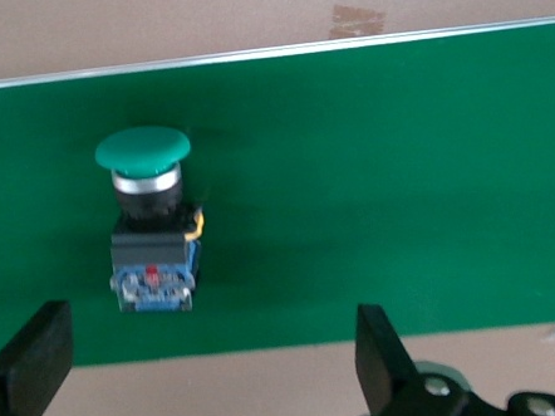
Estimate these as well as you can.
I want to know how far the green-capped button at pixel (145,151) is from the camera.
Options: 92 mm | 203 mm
203 mm
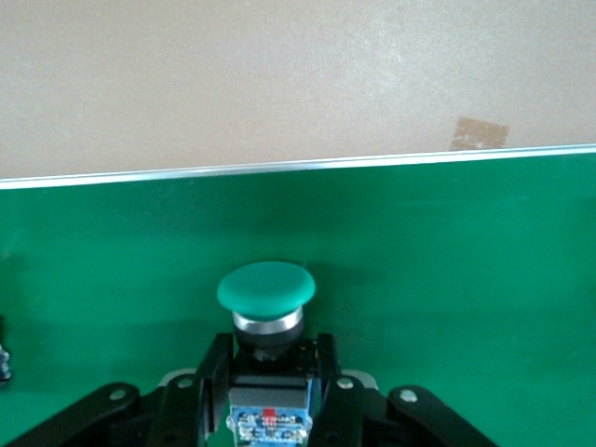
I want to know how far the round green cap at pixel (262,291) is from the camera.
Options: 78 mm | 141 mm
141 mm
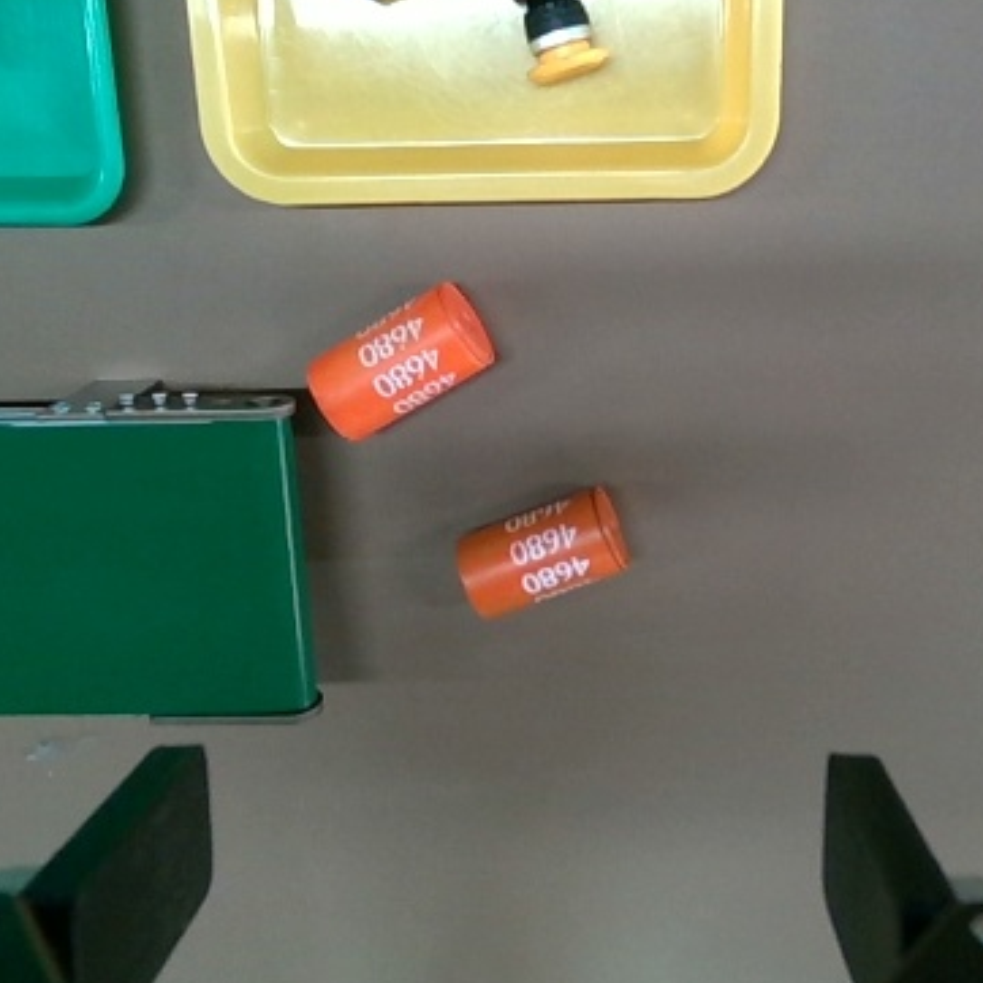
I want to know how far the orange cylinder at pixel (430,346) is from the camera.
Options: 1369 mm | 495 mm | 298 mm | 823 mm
495 mm
